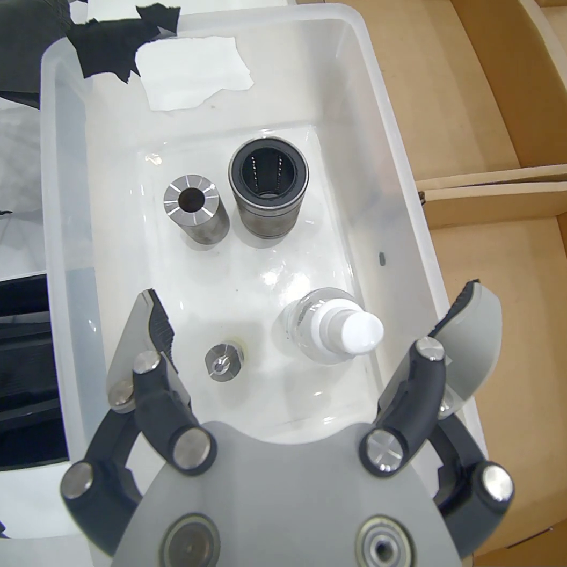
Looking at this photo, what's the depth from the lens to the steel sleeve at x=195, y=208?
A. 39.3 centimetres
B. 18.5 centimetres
B.
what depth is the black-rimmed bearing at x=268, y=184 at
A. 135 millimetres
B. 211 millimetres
B.
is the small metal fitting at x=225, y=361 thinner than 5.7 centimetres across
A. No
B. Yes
B.
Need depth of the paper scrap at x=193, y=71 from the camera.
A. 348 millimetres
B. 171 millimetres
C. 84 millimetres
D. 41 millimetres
B.
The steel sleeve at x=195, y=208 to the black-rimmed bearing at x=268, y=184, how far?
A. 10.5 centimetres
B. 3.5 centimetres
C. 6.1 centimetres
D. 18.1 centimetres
C.
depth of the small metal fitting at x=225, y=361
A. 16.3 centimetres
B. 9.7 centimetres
A.
